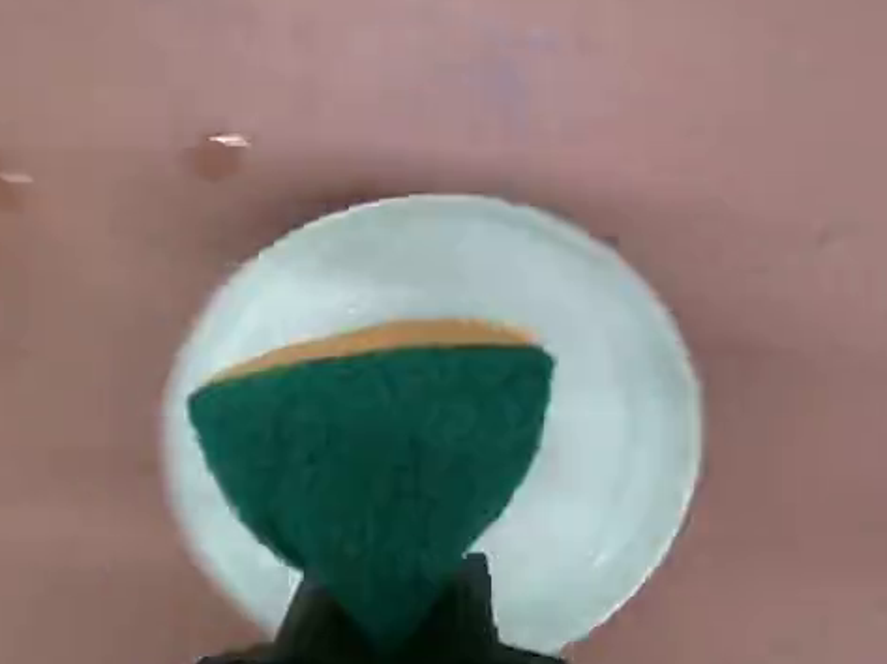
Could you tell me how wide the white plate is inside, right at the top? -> 17.6 cm
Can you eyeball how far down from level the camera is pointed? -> 74 deg
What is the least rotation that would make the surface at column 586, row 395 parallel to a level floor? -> 1 deg
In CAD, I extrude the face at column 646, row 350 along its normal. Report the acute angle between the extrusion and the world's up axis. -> 38 deg
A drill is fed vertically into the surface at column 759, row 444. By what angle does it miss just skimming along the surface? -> 90 deg
